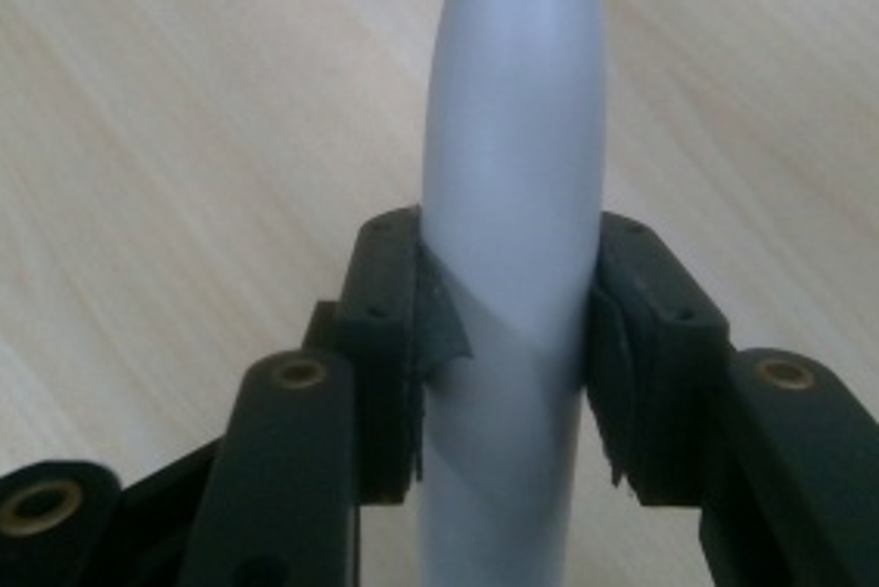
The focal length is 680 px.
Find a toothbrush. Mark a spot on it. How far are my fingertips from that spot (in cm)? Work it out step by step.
Where the fingertips would meet: at (490, 256), depth ~ 11.2 cm
Toothbrush: at (514, 128), depth ~ 8.2 cm
Forward = object depth - fingertip depth = 8.2 - 11.2 = -3.0 cm
Right of the fingertips ~ 0.1 cm
Down from the fingertips ~ -1.7 cm
Total distance = sqrt(forward**2 + right**2 + down**2) = sqrt((-3.0)**2 + 0.1**2 + (-1.7)**2) = 3.4 cm
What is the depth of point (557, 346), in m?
0.089
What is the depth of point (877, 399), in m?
0.190
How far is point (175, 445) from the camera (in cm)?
18.7
